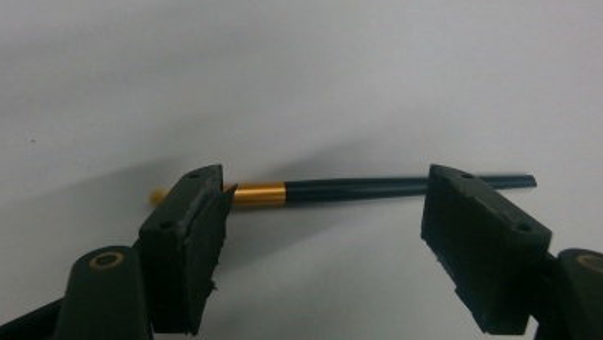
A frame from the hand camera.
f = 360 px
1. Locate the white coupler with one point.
No white coupler in view, so I can't say.
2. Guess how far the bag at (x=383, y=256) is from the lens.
I can't spot any bag.
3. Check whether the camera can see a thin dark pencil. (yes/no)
yes
